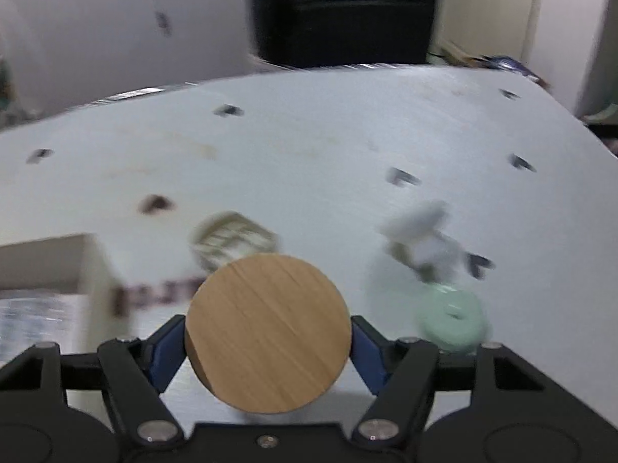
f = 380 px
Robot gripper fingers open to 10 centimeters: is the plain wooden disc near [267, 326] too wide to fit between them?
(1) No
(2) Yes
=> 1
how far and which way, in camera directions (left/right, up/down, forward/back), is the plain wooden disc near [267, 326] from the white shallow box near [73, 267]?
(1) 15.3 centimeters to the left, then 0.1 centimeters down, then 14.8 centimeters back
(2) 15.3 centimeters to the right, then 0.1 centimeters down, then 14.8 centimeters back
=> 2
